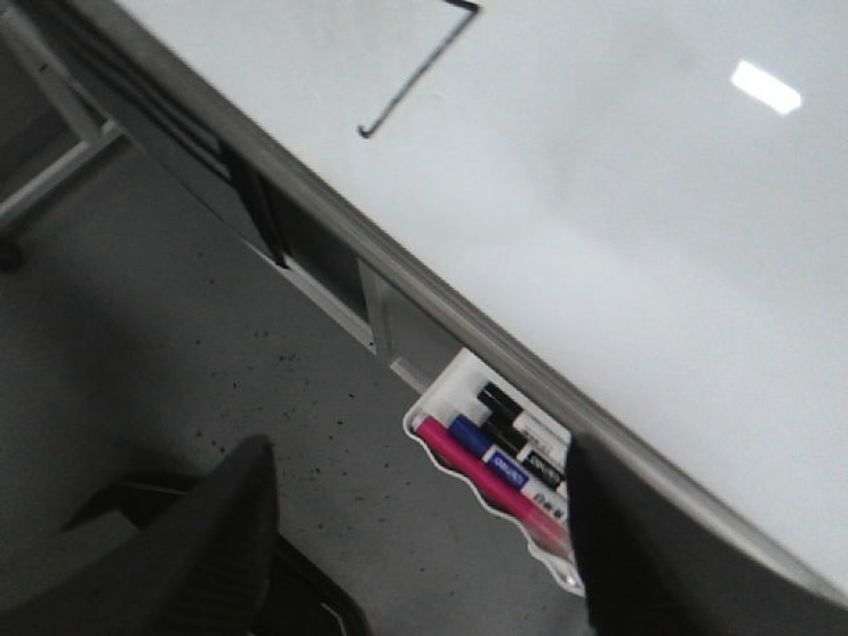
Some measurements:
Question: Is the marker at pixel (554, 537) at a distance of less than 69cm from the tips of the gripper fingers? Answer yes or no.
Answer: Yes

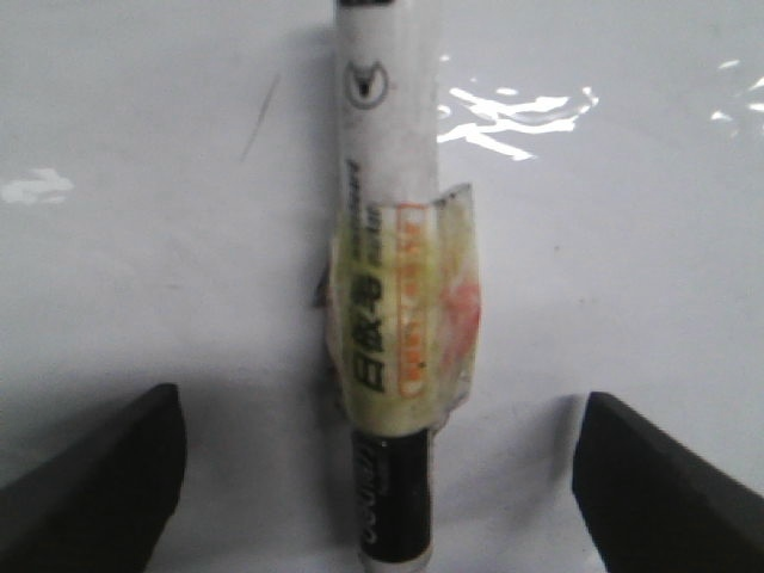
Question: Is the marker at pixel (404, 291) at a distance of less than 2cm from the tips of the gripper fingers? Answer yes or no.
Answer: No

